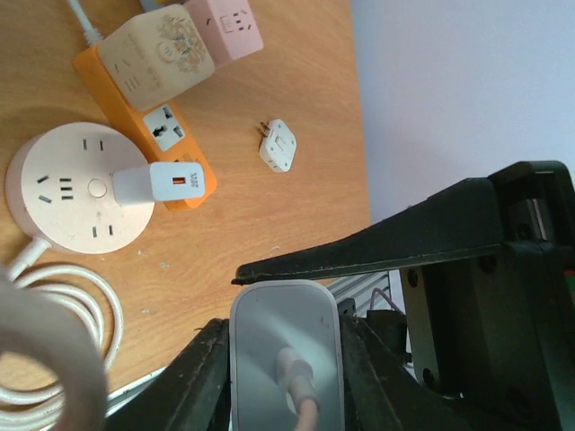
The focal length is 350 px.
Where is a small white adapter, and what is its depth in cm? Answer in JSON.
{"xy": [278, 145], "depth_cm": 48.8}
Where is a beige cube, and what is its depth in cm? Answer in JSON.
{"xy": [157, 56], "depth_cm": 24.7}
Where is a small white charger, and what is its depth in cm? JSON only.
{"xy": [163, 181], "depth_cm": 25.6}
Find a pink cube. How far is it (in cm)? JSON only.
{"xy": [225, 25], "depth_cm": 30.8}
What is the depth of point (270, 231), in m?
0.48
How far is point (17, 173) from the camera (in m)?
0.23
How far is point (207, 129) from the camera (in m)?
0.40
